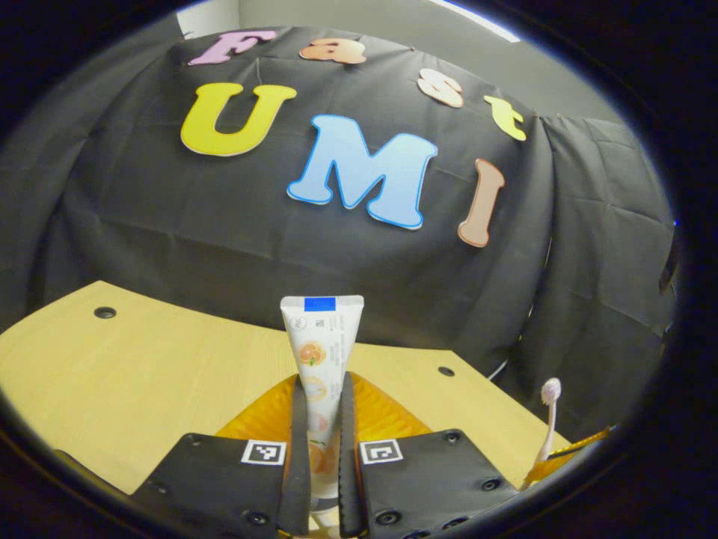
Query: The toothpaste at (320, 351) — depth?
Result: Depth: 10.3 cm.
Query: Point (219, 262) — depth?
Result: Depth: 56.1 cm.
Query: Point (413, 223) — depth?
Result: Depth: 67.3 cm.
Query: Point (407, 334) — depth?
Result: Depth: 73.0 cm.
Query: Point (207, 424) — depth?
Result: Depth: 21.7 cm.
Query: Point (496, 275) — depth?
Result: Depth: 69.4 cm.
